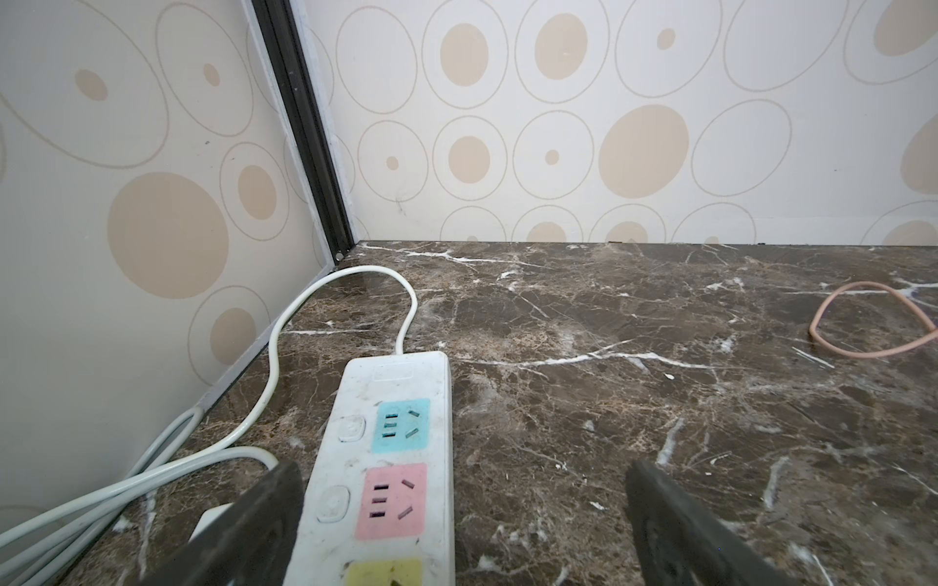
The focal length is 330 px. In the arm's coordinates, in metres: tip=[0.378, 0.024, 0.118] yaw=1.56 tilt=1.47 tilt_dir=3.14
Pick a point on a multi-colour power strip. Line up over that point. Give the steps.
Multi-colour power strip: at (376, 523)
Where the gripper would land: below the picture
Offset right in the picture: about -0.049 m
Offset up in the picture: about 0.031 m
Picture right, in the arm's axes = (cos(yaw), sin(yaw)) = (cos(1.56), sin(1.56)) = (0.011, 1.000)
Picture up, in the arm's axes = (-sin(yaw), cos(yaw)) = (-1.000, 0.011)
Move = offset right * picture right + offset up * picture up = -0.049 * (0.011, 1.000) + 0.031 * (-1.000, 0.011) = (-0.032, -0.049) m
New position = tip + move = (0.378, 0.024) + (-0.032, -0.049) = (0.346, -0.025) m
Length of the move = sqrt((-0.032)^2 + (-0.049)^2) = 0.059 m
Lined up to begin with (within 0.02 m)? 0.059 >= 0.02, so no
